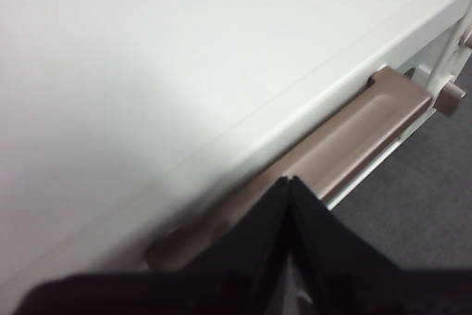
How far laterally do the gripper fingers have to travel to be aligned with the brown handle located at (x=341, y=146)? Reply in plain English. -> The off-center distance of the brown handle located at (x=341, y=146) from the gripper centerline is 0.021 meters to the right.
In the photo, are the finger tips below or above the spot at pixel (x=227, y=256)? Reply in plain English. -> The finger tips appear above the spot at pixel (x=227, y=256) in the photo.
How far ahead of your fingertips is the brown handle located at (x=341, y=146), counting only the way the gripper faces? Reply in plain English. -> Along the tool axis, the brown handle located at (x=341, y=146) sits beyond the tool tip by 0.049 meters.
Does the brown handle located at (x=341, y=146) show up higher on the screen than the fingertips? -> Yes.
